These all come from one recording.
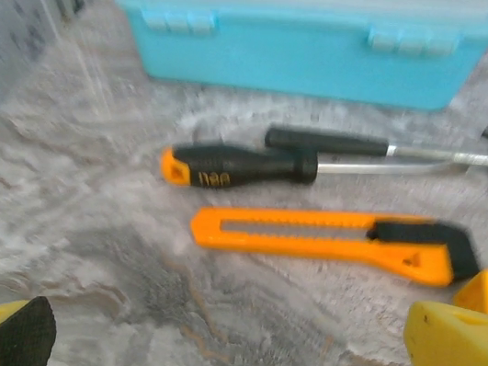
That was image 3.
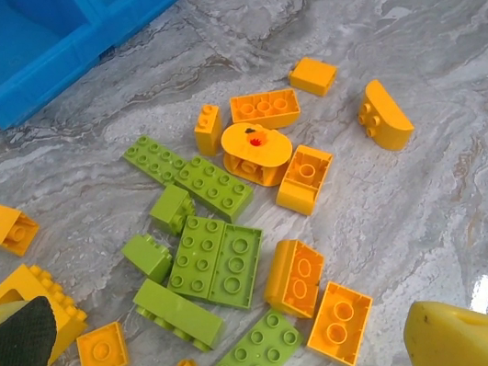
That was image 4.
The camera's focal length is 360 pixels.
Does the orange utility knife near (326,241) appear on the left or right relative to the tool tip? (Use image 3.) Right
